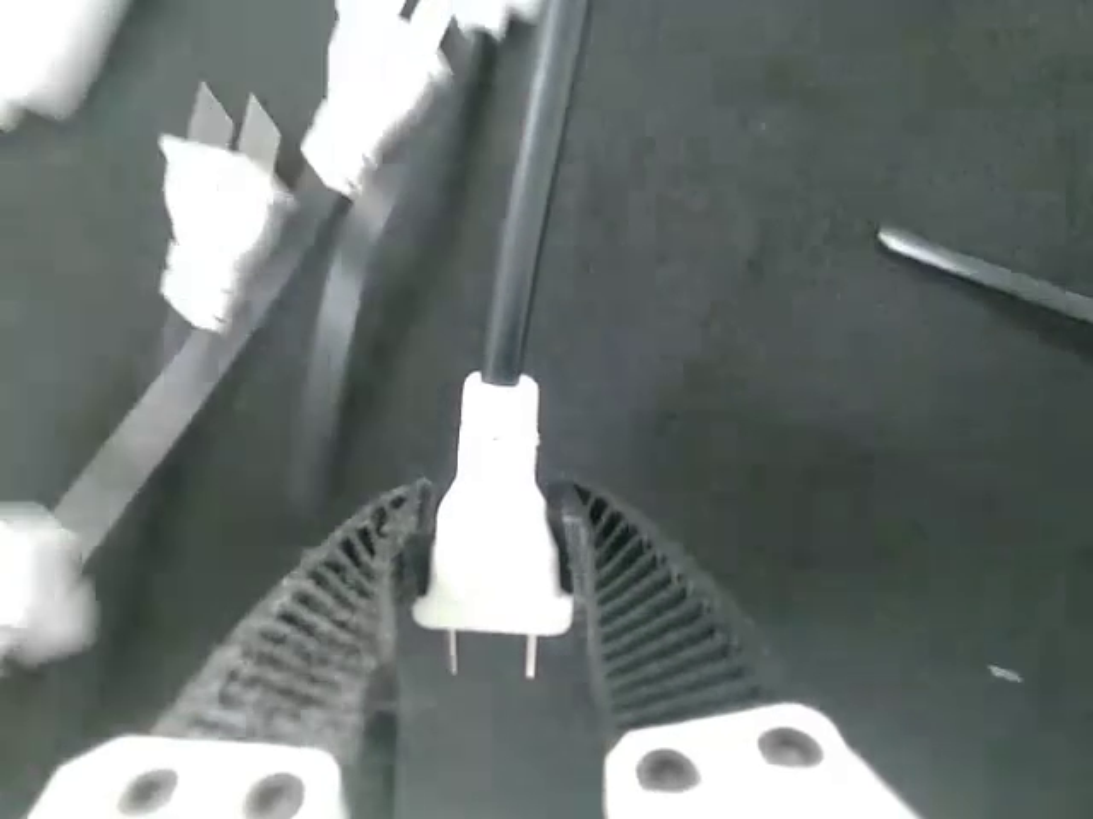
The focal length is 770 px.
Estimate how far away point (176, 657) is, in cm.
17.6
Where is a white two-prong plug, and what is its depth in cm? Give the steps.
Position in the image: (496, 580)
Endpoints: (491, 632), (508, 386)
Apparent size = √((508 - 491)² + (632 - 386)²) = 247 px
Real size ≈ 3.8 cm
Depth = focal length × real size / apparent size = 770 × 3.8 / 247 = 11.8 cm
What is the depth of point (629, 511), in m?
0.117
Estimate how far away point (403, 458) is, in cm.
17.4
